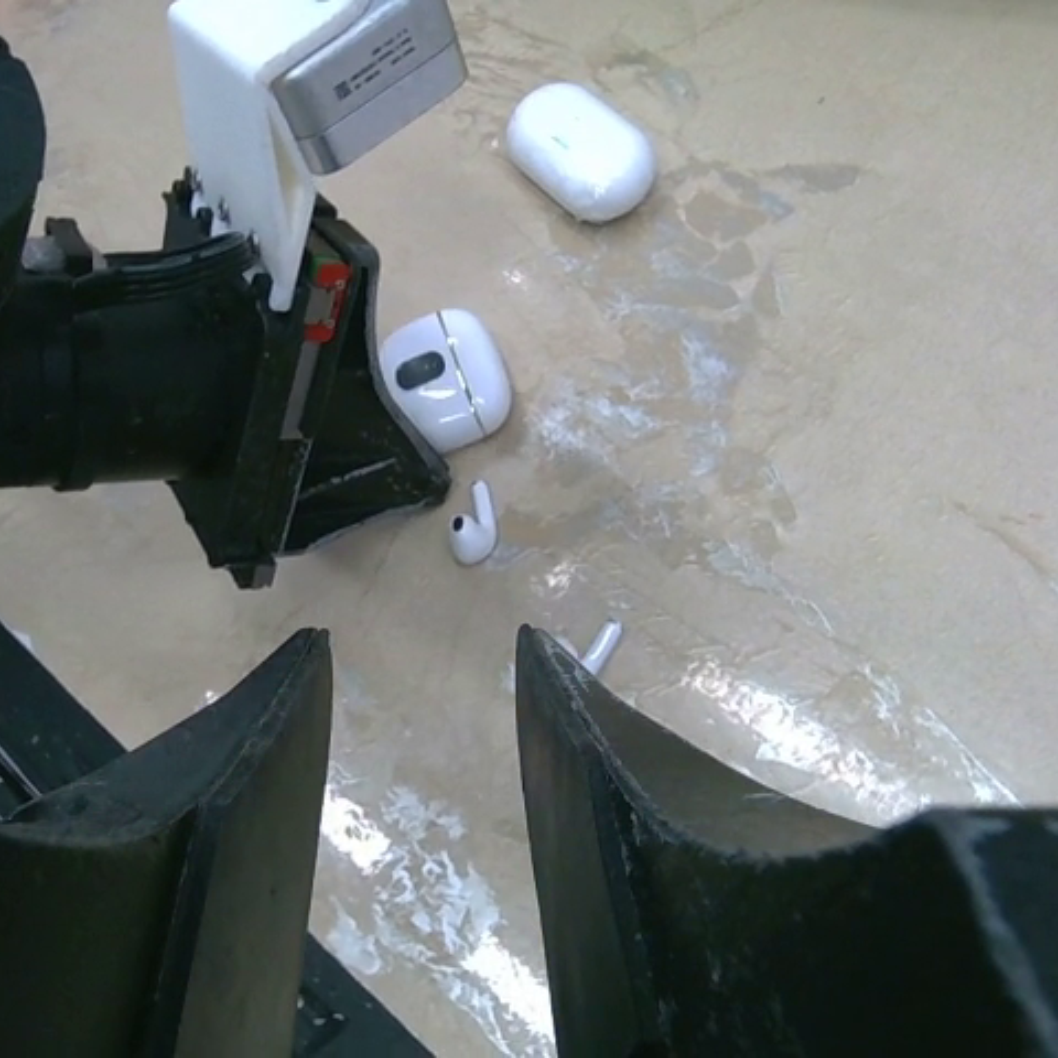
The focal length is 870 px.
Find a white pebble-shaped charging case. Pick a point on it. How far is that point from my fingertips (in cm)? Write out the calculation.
Where the fingertips would meet: at (419, 647), depth ≈ 14.9 cm
White pebble-shaped charging case: at (569, 142), depth ≈ 33.0 cm
Forward = object depth − fingertip depth = 33.0 − 14.9 = 18.1 cm
Right of the fingertips ≈ 5.6 cm
Down from the fingertips ≈ -17.1 cm
Straight-line distance = √(forward² + right² + down²) = √(18.1² + 5.6² + (-17.1)²) = 25.5 cm
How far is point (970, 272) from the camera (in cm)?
29.7
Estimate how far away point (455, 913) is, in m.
0.275
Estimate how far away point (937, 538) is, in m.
0.272
